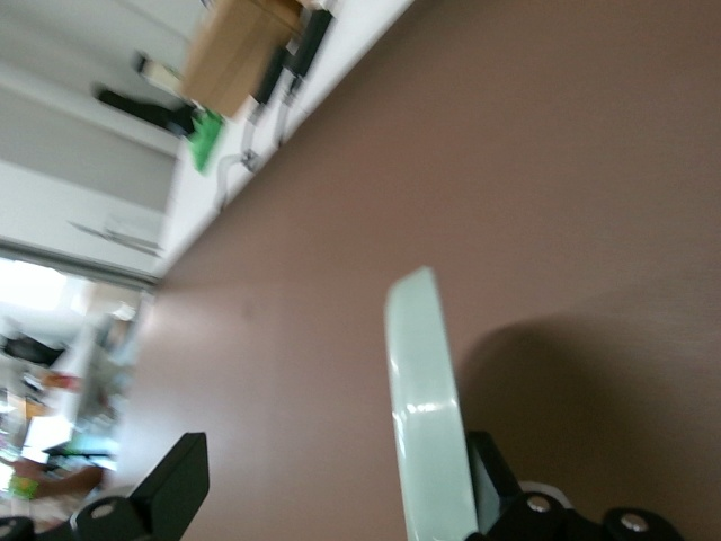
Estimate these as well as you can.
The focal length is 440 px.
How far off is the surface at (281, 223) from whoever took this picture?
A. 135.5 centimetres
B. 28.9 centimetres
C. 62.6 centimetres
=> C
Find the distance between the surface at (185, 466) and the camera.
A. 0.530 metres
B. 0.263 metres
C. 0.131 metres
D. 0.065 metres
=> C
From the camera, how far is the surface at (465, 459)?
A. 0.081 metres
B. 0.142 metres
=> B
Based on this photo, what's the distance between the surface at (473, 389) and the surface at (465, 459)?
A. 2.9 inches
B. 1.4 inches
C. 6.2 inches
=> C
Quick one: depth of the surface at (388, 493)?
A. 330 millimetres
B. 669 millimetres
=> A
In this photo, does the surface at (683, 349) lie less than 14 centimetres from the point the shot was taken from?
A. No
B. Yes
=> A
